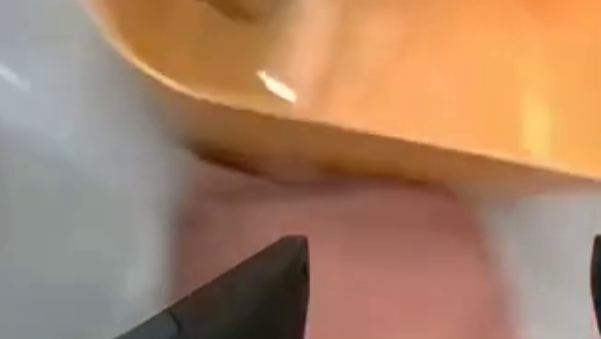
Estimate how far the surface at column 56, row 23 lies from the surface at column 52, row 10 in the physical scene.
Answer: I get 0.008m.
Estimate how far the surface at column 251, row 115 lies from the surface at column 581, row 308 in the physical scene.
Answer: I get 0.257m.
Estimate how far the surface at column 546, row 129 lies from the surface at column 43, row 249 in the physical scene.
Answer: I get 0.296m.
